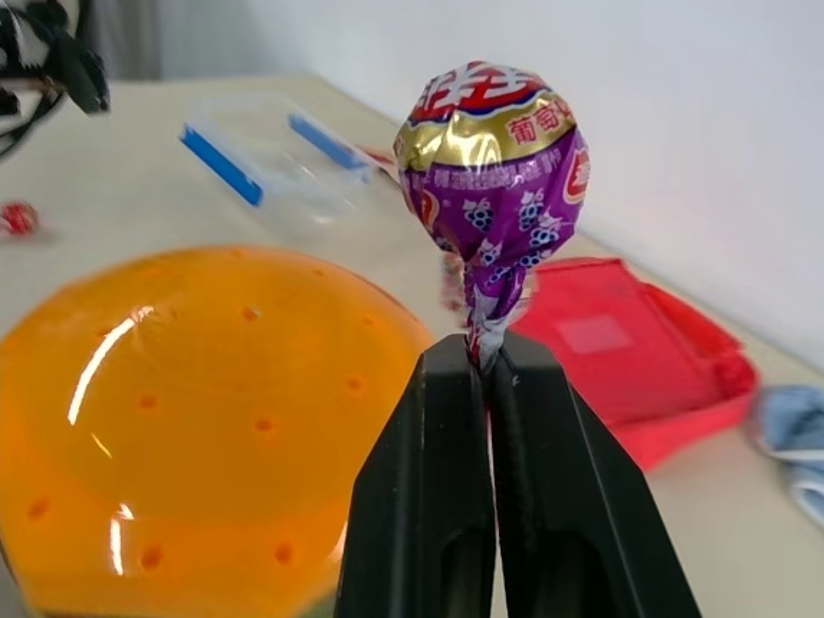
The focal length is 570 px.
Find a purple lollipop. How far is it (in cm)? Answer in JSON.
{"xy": [495, 176], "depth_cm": 7.8}
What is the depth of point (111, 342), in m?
0.19
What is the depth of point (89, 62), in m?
0.33
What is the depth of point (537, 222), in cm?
8.1
